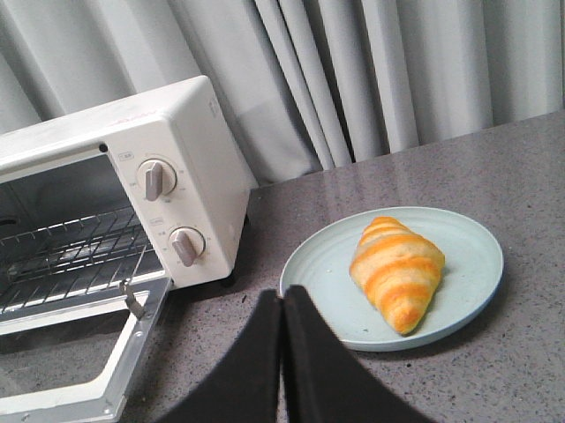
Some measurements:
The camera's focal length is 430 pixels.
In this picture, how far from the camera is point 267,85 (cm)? It's about 65.7 cm away.
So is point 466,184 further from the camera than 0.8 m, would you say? No
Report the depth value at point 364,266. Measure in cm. The camera is 37.9 cm from point 364,266.
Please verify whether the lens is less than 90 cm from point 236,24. Yes
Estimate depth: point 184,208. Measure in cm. Close to 41.2 cm.
